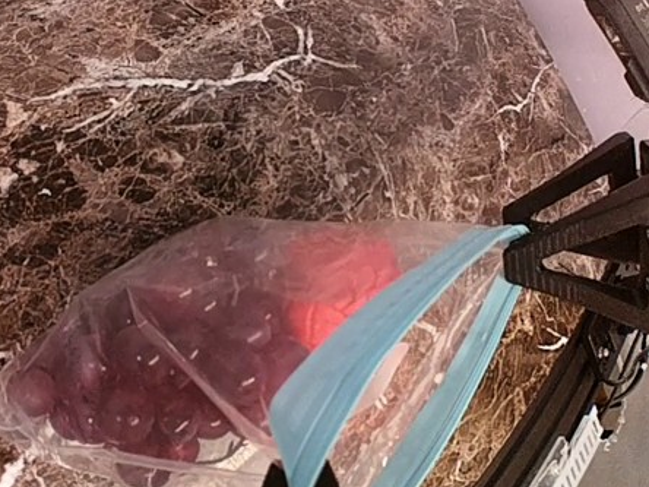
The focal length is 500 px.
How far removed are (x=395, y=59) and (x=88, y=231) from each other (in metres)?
0.27

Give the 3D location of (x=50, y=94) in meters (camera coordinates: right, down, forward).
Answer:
(-0.141, -0.076, 0.224)

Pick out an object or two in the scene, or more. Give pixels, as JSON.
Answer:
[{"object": "teal zipper", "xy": [367, 348]}]

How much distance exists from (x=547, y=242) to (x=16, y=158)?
243 millimetres

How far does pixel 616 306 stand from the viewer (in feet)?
0.59

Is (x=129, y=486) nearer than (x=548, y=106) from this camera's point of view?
Yes

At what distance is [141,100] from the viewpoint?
253 millimetres

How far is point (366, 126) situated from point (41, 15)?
0.22 m

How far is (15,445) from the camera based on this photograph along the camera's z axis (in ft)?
0.60

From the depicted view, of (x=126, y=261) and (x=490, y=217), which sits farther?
(x=490, y=217)

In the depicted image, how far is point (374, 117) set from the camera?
13.87 inches

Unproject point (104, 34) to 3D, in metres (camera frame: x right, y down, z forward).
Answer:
(-0.123, -0.117, 0.247)

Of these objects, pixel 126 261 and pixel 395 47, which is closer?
pixel 126 261

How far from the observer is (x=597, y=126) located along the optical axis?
614 millimetres

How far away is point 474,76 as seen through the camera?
443mm

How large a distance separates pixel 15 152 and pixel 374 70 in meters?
0.26

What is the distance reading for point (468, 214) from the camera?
0.39m

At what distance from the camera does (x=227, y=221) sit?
0.26 metres
